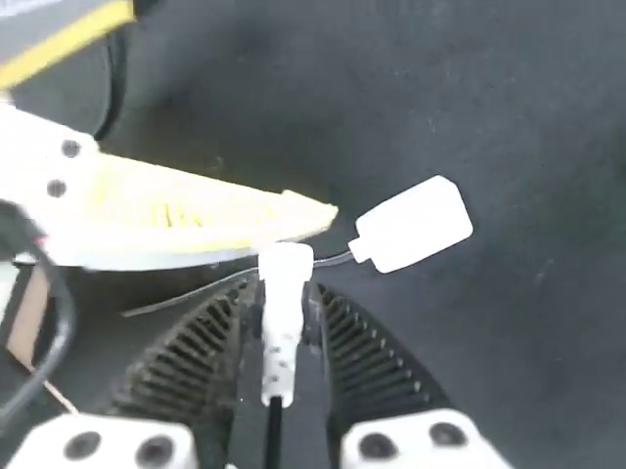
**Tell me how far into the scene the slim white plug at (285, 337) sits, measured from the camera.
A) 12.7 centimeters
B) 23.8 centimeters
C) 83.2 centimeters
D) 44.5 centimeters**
A

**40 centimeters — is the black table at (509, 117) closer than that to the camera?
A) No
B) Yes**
B

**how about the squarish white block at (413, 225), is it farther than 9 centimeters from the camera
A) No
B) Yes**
B

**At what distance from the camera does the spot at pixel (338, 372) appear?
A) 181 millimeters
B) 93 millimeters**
B

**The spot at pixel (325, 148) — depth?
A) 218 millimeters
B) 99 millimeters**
A

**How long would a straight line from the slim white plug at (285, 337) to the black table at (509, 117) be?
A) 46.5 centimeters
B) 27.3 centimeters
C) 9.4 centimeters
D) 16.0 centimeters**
D

